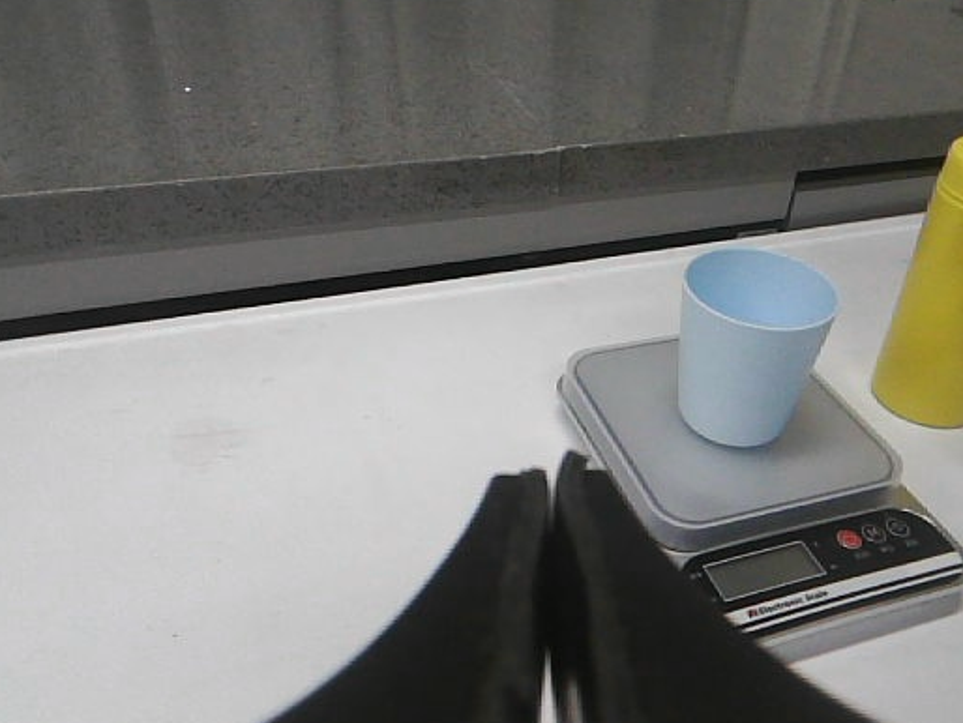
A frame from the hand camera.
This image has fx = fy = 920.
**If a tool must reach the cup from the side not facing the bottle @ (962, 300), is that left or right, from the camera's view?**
Left.

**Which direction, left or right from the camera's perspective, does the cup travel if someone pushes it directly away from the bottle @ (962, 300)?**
Left.

